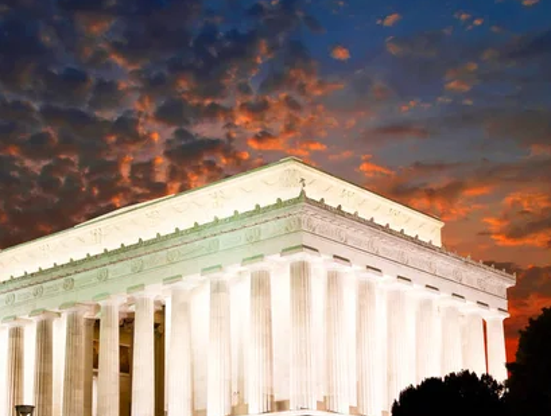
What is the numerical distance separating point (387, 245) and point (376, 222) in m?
3.24

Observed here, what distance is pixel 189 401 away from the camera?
58.8m

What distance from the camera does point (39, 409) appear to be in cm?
6786

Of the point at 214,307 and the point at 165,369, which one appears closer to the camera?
the point at 214,307

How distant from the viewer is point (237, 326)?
2376 inches

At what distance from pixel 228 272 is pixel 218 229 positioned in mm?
2636

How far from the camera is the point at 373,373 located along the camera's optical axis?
191ft

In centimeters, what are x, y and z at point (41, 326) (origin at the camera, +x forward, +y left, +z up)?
(6888, 1647, -833)

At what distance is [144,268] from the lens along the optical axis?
2470 inches

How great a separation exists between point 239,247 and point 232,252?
0.57 metres

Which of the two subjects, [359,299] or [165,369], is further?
[165,369]

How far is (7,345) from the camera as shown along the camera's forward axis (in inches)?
2846

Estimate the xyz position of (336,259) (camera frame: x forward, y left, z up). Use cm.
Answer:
(5646, -344, -291)

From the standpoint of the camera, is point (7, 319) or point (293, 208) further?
point (7, 319)

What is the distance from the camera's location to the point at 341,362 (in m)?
55.4

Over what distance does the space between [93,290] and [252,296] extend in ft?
48.0

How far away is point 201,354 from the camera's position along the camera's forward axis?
61.5m

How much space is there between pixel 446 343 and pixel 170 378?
19.3 meters

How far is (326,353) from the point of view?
55208 millimetres

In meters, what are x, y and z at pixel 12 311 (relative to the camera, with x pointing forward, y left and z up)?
(71.35, 19.13, -7.55)

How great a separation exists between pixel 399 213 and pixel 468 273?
253 inches
